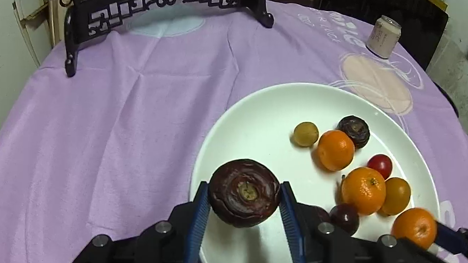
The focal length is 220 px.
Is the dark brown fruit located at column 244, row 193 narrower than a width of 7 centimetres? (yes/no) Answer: Yes.
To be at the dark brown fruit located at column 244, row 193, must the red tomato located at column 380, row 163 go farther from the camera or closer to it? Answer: Closer.
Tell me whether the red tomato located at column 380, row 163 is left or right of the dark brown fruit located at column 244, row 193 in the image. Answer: Right.
